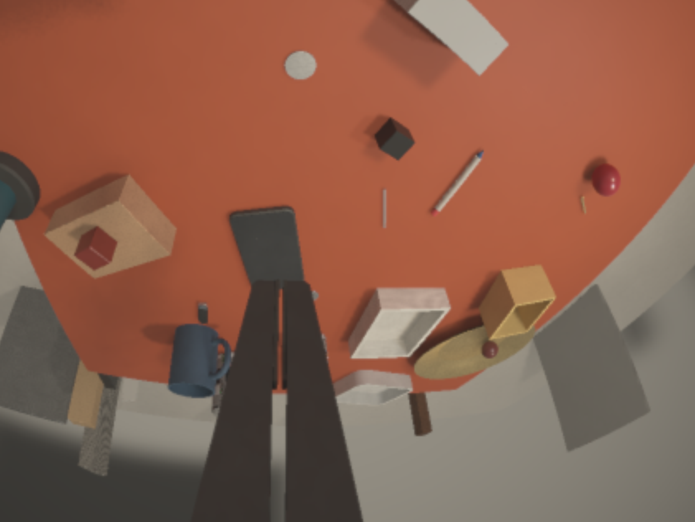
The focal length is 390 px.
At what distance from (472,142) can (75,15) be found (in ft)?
1.222

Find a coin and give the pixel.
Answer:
[301,65]

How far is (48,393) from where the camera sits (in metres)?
1.599

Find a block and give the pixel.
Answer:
[449, 17]

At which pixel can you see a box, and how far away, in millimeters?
(119, 222), 322 millimeters

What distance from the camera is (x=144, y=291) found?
48.1 cm

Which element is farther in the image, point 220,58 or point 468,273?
point 468,273

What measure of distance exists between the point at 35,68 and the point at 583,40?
49.4cm

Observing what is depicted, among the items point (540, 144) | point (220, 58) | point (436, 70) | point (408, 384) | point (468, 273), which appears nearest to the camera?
point (220, 58)

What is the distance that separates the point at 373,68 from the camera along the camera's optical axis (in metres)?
0.283

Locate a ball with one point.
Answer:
[606,179]

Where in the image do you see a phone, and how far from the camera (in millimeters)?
(268, 243), 421 millimeters

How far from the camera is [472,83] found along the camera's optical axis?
305 millimetres

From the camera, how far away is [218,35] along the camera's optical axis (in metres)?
0.239

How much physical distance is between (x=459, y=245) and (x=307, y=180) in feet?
0.745

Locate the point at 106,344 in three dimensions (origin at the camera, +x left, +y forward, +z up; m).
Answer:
(0.433, 0.603, -0.167)

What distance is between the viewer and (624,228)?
535 mm

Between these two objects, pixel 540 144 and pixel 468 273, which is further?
pixel 468 273

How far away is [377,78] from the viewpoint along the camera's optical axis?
0.955 feet

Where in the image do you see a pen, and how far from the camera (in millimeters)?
(458,184), 391 millimeters

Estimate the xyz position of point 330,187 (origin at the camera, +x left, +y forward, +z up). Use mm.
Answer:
(16, 379, 73)

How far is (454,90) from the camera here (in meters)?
0.309

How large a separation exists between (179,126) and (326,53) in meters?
0.141
